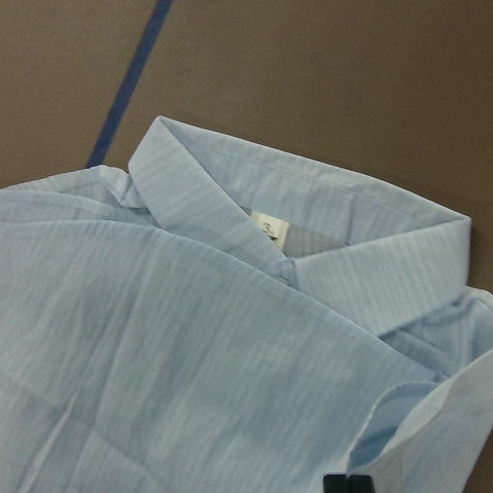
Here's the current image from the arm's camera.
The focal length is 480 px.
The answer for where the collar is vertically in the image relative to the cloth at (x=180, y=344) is up.
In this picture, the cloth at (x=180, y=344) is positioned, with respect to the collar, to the left.
